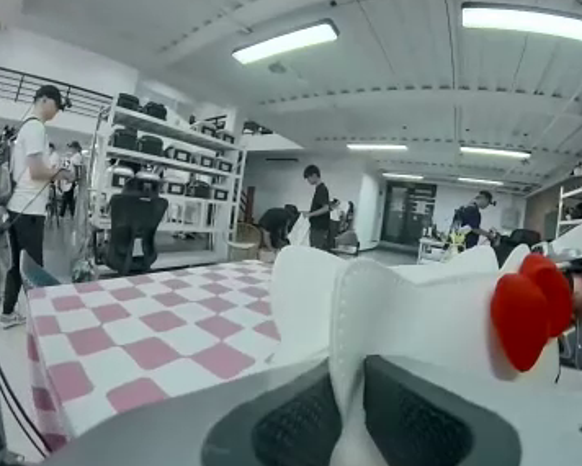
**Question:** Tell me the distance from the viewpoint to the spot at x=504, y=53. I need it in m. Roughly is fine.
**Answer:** approximately 1.55 m

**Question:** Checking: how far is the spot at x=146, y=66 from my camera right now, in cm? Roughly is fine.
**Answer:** approximately 295 cm

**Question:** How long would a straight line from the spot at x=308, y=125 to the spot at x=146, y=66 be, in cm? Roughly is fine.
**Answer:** approximately 324 cm

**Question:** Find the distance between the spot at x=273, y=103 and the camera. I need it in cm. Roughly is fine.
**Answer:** approximately 431 cm

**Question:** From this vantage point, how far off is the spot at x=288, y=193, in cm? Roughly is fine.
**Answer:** approximately 590 cm

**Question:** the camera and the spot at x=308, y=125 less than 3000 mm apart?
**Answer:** nope

